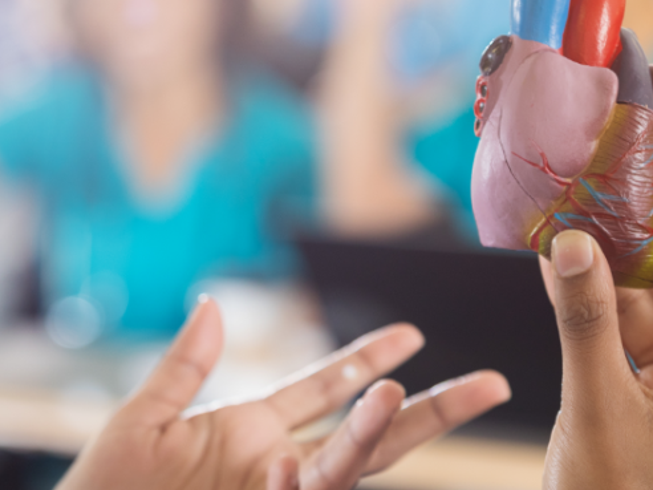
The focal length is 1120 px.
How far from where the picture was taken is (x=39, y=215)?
96.1 inches

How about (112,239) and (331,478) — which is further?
(112,239)

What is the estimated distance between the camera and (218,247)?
2302 millimetres

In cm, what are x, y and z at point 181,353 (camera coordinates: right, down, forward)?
(-10, 7, 75)

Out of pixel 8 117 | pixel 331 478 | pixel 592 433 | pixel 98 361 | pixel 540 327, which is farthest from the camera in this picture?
pixel 8 117

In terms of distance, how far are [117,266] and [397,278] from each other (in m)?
0.93

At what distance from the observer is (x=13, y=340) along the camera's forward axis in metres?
2.14

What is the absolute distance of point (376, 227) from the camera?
2208mm

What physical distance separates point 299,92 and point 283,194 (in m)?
0.62

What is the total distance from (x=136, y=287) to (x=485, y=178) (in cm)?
181

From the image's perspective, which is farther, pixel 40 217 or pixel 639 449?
pixel 40 217

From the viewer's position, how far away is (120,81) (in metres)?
2.29

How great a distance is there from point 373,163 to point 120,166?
520 millimetres

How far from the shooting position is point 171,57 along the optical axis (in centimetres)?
225

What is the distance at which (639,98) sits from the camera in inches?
20.8

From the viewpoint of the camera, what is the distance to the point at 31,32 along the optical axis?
265cm

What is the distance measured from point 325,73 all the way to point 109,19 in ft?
2.36

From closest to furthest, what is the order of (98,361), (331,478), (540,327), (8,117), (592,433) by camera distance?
1. (592,433)
2. (331,478)
3. (540,327)
4. (98,361)
5. (8,117)

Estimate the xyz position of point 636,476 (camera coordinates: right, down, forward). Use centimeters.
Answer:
(13, 10, 49)

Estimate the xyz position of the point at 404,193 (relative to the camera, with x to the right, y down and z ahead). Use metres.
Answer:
(0.15, -0.10, 2.25)

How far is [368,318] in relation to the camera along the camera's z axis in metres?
1.60

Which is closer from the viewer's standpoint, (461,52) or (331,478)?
(331,478)

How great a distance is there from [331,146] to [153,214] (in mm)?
406
